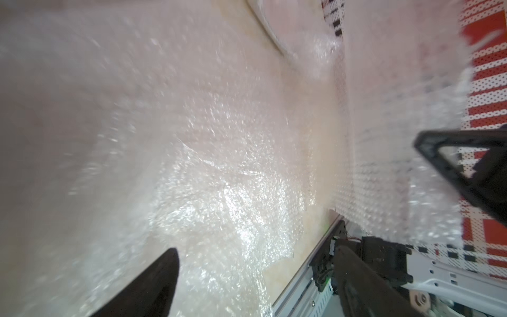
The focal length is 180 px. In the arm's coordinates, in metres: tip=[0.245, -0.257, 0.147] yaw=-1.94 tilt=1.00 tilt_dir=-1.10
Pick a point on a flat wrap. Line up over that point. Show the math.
Flat wrap: at (219, 177)
Spot straight below the gripper: (164, 229)
Gap right in the picture ≈ 0.062 m
Gap up in the picture ≈ 0.054 m
Picture right, in the arm's axes = (cos(yaw), sin(yaw)) = (cos(-1.94), sin(-1.94)) = (-0.361, -0.933)
Picture up, in the arm's axes = (-sin(yaw), cos(yaw)) = (0.933, -0.361)
Move = gap right × picture right + gap up × picture up = 0.062 × (-0.361, -0.933) + 0.054 × (0.933, -0.361) = (0.028, -0.077) m
Goal = tip + move = (0.245, -0.257) + (0.028, -0.077) = (0.273, -0.334) m
Length of the move = √(0.028² + (-0.077)²) = 0.082 m
Lined up before the move (within 0.02 m)? 0.082 ≥ 0.02, so no
